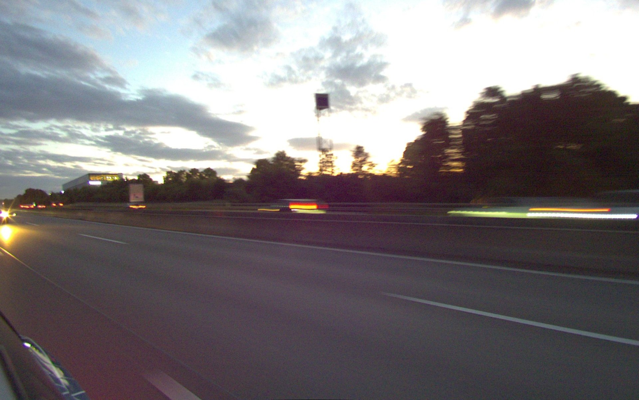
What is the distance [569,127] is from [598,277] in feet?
95.2

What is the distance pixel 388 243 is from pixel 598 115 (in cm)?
2762

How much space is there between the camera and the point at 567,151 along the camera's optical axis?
89.8 feet

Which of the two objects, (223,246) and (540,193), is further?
(540,193)

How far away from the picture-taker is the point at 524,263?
24.6 ft

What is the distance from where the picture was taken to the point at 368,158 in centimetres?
7473

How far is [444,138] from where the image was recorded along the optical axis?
32.8 meters

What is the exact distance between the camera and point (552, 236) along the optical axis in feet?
24.1

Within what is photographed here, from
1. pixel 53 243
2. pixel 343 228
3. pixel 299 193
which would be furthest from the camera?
pixel 299 193

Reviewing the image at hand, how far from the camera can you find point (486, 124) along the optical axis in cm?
3130

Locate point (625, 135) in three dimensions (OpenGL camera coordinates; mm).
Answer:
(26428, 5241, -28187)

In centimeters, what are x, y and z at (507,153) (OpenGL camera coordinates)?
(1691, 390, -2919)

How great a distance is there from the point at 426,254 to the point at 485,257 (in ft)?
4.79

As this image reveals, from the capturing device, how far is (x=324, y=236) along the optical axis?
1154cm

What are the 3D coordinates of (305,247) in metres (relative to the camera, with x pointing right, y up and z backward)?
(-0.29, -1.58, -11.10)

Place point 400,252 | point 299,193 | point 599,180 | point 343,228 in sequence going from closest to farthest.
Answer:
point 400,252 < point 343,228 < point 599,180 < point 299,193

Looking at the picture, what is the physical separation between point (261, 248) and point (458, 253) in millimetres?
6093

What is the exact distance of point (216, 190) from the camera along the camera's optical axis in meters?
71.2

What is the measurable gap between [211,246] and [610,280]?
10.7 metres

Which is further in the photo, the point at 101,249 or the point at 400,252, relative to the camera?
the point at 101,249

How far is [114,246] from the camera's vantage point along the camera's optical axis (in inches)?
484

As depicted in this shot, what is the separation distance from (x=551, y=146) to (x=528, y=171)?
267 cm
